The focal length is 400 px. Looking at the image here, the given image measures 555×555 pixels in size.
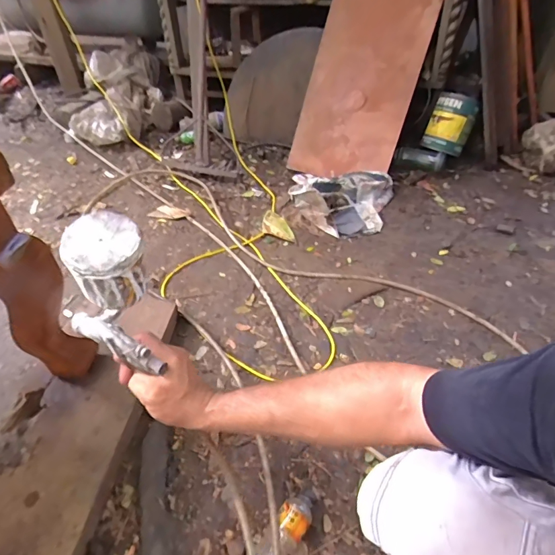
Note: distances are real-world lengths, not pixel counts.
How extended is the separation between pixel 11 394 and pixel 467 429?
996 mm

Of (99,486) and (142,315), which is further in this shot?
(142,315)

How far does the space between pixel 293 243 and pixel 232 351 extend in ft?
1.538

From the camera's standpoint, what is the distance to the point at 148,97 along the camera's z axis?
1982 millimetres

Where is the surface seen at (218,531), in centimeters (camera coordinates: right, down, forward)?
(-10.7, 46.3, 73.0)

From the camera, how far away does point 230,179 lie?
1594 millimetres

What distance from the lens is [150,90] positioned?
2.039 meters

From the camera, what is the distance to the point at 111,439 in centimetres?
77.1

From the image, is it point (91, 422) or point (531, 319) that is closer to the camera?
point (91, 422)

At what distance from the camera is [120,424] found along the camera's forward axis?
0.791 metres

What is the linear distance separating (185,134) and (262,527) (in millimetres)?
1640

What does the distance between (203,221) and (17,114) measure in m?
1.583

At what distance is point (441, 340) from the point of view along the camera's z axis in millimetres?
1037

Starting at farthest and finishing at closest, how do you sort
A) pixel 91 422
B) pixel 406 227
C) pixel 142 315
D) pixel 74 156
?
pixel 74 156, pixel 406 227, pixel 142 315, pixel 91 422

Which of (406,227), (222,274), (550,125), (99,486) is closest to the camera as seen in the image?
(99,486)

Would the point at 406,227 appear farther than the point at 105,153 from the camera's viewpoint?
No

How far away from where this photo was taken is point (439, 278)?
1.220 metres

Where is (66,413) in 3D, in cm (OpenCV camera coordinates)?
(-42.6, 27.5, 81.0)

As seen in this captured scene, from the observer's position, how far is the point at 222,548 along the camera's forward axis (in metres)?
0.709

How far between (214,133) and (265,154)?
0.256 metres

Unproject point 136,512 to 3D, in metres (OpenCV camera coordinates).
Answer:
(-0.265, 0.440, 0.751)

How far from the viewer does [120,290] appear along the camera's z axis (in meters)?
0.429

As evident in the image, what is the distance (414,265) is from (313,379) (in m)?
0.887
